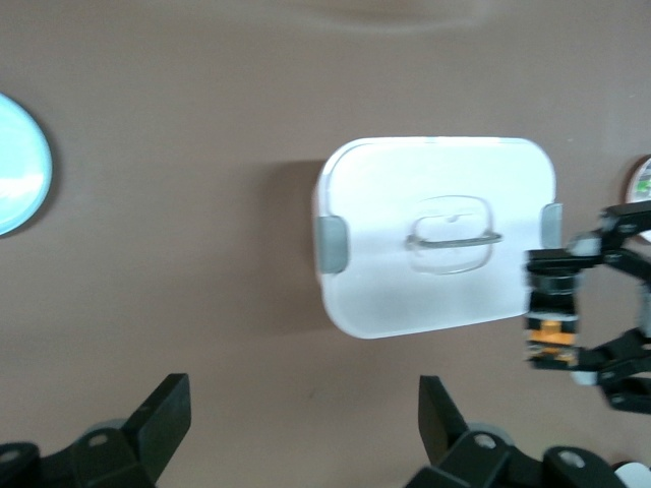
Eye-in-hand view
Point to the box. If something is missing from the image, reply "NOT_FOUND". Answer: (407, 275)
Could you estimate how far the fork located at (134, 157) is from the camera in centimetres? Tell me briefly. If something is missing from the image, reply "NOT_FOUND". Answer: NOT_FOUND
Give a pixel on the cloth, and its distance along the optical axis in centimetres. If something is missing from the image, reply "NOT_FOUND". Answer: NOT_FOUND
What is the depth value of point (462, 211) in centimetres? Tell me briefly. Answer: Around 49.2 cm.
